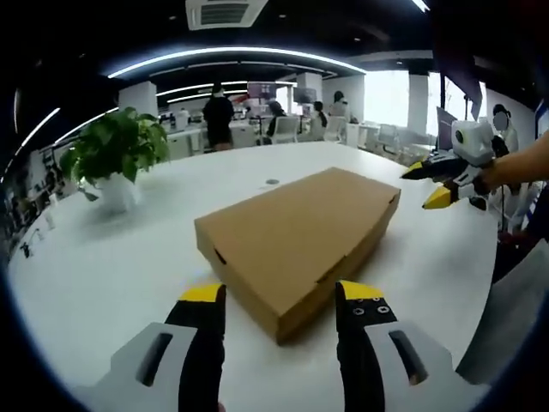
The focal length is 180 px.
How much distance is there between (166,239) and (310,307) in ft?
0.970

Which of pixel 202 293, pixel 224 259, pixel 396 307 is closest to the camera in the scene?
pixel 202 293

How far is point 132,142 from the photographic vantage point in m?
0.337

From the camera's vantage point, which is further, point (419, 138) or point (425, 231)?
point (419, 138)

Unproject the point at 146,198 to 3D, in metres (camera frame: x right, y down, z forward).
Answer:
(-0.431, -0.019, 0.462)

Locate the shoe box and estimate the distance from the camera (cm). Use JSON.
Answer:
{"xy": [300, 236], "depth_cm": 17.7}

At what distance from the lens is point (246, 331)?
16.4 cm

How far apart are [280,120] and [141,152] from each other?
95.22 inches

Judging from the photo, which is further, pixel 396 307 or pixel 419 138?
pixel 419 138

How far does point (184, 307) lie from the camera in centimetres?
7.0

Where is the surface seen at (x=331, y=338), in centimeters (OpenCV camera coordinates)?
(5.5, 14.7, 15.4)

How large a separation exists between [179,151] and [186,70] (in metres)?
3.410

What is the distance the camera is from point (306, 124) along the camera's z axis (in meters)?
3.747

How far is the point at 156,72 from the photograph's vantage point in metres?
3.046

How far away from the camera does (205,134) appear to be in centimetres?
266.5

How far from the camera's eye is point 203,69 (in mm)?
3959

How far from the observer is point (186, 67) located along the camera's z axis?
3417 mm

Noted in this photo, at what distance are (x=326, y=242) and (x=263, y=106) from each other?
3.530m

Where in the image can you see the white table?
(103,266)
